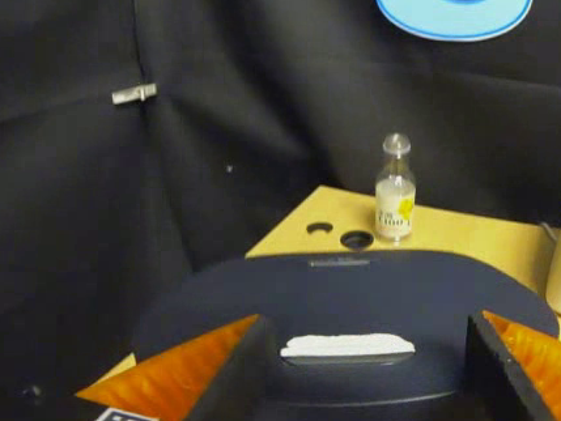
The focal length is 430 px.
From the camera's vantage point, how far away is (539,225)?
0.659 m

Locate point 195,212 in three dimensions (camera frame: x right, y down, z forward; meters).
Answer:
(-0.208, 0.010, 1.010)

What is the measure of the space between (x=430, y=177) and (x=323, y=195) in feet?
0.710

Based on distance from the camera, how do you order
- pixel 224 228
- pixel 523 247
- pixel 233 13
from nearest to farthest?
1. pixel 523 247
2. pixel 233 13
3. pixel 224 228

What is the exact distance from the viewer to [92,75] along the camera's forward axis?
29.80 inches

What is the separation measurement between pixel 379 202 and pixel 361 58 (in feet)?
0.967

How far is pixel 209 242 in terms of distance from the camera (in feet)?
3.434

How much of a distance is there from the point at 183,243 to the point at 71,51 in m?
0.591

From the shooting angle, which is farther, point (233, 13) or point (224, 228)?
point (224, 228)

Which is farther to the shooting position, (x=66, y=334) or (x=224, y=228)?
(x=224, y=228)

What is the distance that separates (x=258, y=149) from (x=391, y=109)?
0.313 meters

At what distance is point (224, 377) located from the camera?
115 mm

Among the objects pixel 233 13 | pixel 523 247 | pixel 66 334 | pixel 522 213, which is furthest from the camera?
pixel 66 334

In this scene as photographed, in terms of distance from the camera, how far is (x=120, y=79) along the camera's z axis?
32.18 inches

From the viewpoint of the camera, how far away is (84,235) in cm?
84.3

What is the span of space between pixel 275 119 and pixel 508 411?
800 millimetres

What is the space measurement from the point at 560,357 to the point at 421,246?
22.02 inches

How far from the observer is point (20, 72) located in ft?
2.041

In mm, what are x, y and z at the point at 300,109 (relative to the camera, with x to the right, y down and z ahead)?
(35, -221, 785)

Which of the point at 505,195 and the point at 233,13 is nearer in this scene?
the point at 505,195

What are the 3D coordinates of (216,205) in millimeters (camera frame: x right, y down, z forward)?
(-155, -9, 999)

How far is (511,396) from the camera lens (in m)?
0.092

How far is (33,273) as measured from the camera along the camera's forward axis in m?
0.747
